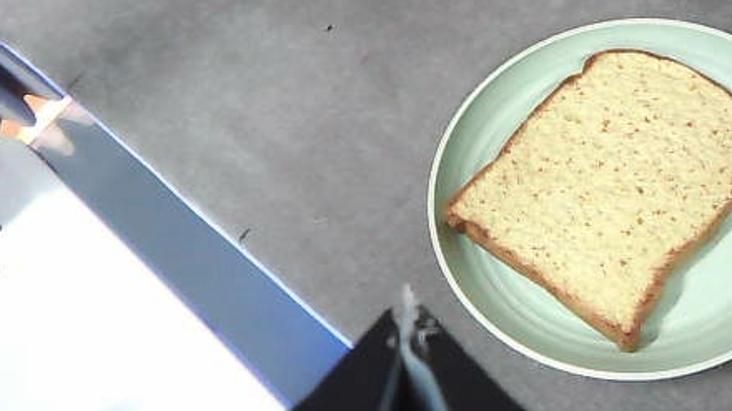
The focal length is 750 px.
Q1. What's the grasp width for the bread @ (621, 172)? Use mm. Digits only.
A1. 110

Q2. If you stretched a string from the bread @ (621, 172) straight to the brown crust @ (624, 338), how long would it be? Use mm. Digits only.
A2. 85

